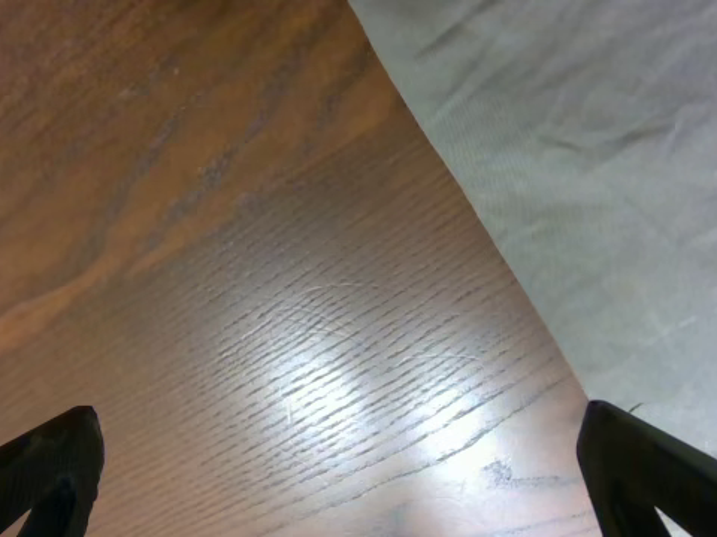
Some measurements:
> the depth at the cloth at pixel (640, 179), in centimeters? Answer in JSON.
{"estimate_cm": 20.7}
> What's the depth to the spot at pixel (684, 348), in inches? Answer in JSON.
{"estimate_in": 9.2}
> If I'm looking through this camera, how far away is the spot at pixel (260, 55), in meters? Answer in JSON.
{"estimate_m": 0.189}
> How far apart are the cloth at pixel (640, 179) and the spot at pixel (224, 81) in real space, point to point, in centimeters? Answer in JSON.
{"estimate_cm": 17.6}
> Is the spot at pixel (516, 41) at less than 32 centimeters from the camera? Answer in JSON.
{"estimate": true}
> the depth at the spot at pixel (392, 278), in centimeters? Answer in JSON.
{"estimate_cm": 22.0}
